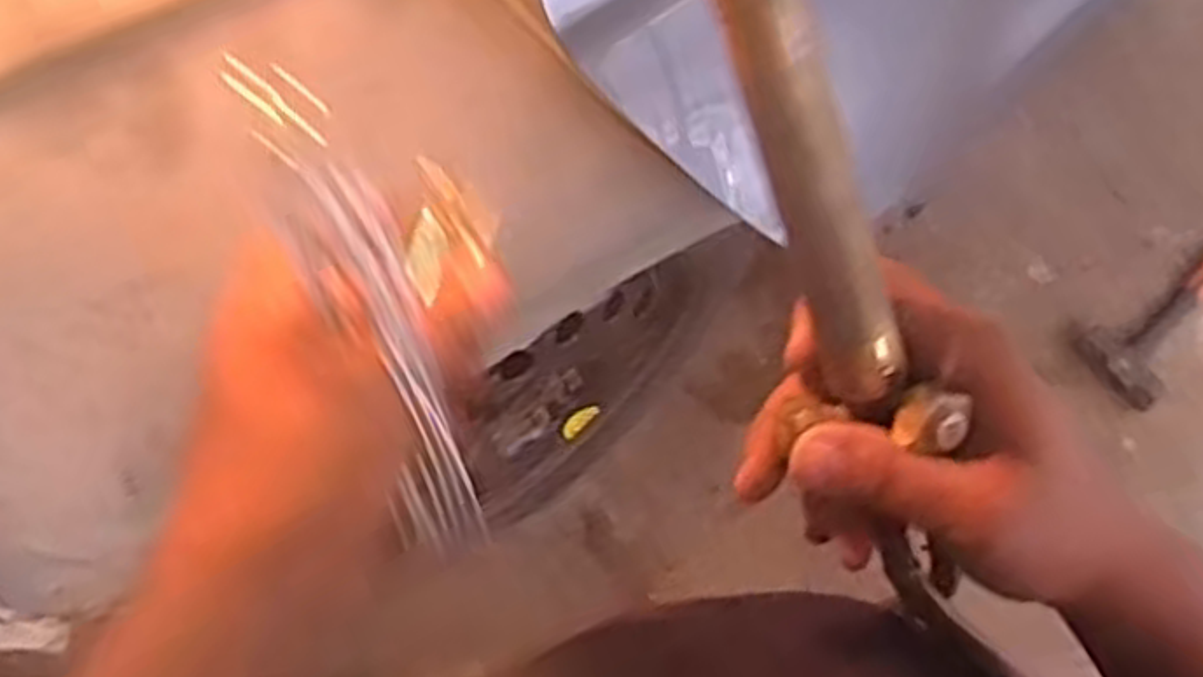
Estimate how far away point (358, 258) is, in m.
0.346
